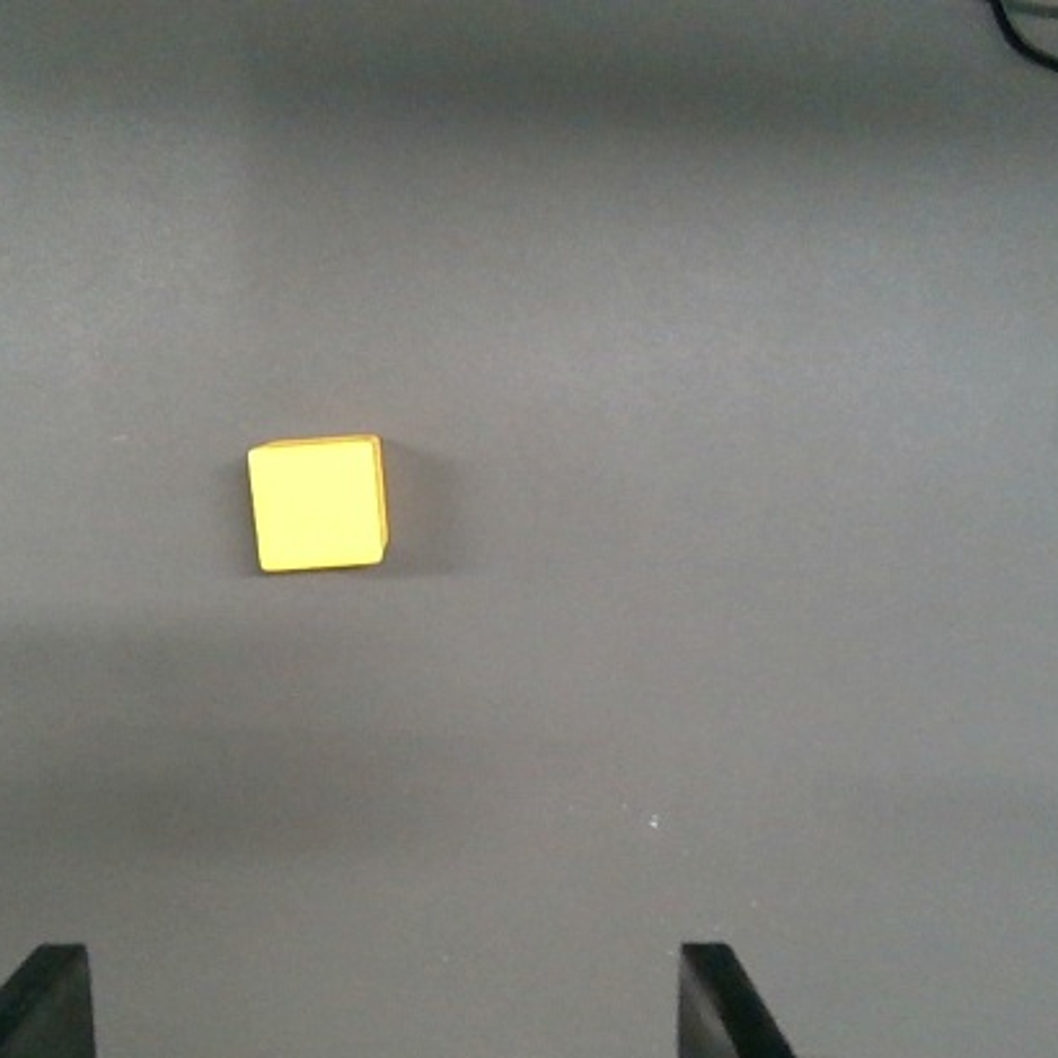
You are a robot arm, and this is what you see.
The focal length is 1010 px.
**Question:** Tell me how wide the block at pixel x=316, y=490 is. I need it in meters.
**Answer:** My estimate is 0.052 m.

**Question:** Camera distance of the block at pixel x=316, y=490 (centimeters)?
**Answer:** 40.5 cm or so.

